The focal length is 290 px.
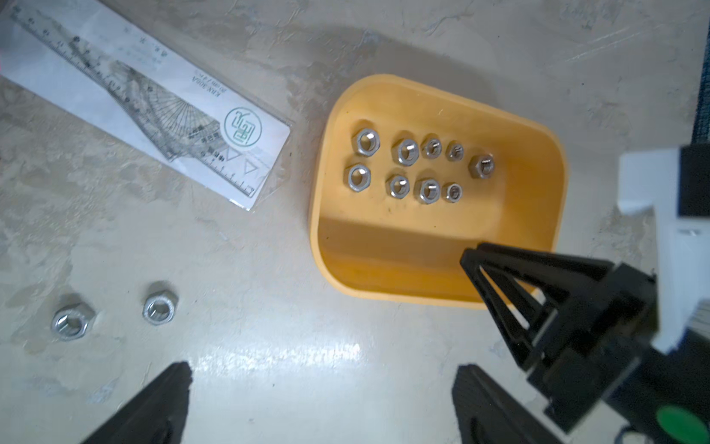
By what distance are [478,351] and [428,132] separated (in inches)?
9.93

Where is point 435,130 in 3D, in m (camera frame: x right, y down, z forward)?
(0.080, -0.089, 0.302)

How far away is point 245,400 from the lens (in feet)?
0.89

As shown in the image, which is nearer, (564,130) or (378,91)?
(378,91)

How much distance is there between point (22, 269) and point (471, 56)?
44.5 cm

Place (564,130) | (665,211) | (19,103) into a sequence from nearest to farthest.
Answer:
(665,211) → (19,103) → (564,130)

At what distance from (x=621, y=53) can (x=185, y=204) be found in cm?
54.8

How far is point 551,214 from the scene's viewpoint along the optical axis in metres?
0.31

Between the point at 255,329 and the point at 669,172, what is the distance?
294 mm

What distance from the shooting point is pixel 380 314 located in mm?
313

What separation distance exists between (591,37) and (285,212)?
42.6 centimetres

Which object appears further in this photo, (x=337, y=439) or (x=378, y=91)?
(x=337, y=439)

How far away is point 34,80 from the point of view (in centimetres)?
18.2

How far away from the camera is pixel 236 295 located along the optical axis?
0.26 m

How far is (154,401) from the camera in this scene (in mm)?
71

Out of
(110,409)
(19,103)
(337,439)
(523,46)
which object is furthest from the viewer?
(523,46)

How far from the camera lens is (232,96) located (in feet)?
0.77

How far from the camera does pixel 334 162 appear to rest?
0.28 metres

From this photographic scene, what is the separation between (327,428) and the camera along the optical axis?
30.6 cm

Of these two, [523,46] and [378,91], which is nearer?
[378,91]

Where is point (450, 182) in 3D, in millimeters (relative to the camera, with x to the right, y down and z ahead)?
(101, -40, 320)

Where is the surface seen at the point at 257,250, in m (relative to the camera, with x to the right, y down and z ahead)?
(-0.091, 0.024, 0.259)

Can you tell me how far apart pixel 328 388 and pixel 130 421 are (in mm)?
267
